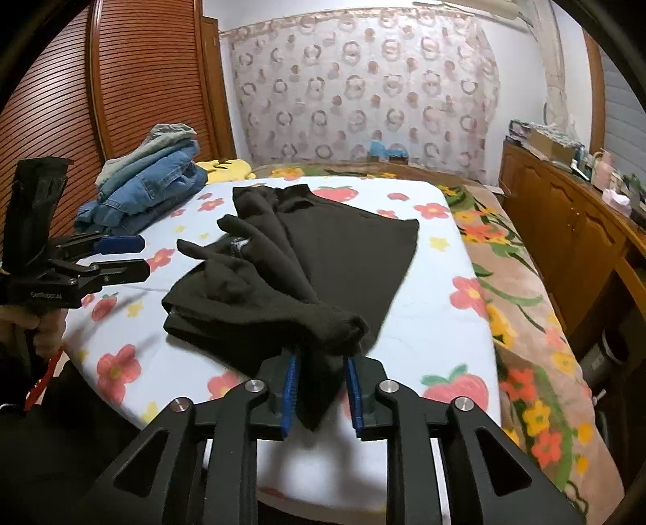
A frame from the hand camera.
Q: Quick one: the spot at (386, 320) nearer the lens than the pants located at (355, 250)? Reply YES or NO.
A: YES
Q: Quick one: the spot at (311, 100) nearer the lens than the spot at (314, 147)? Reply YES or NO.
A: YES
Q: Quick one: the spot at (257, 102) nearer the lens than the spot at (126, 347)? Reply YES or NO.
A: NO
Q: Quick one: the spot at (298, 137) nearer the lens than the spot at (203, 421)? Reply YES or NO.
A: NO
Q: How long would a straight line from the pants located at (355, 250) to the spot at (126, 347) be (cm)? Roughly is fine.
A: roughly 26 cm
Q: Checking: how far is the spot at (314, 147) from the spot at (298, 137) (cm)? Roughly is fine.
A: roughly 17 cm
